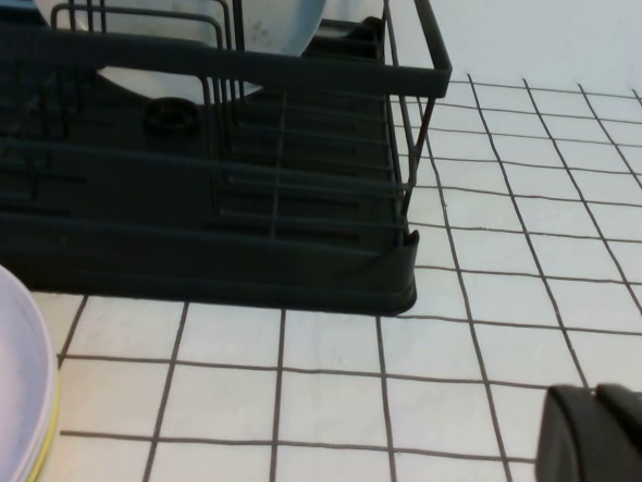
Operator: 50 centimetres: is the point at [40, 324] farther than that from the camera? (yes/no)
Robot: No.
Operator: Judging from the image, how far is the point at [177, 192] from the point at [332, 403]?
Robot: The straight-line distance between the point at [177, 192] and the point at [332, 403] is 16.5 centimetres.
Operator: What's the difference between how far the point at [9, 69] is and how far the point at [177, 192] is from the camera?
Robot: Behind the point at [177, 192], at a greater camera distance, sits the point at [9, 69], by 7.1 centimetres.
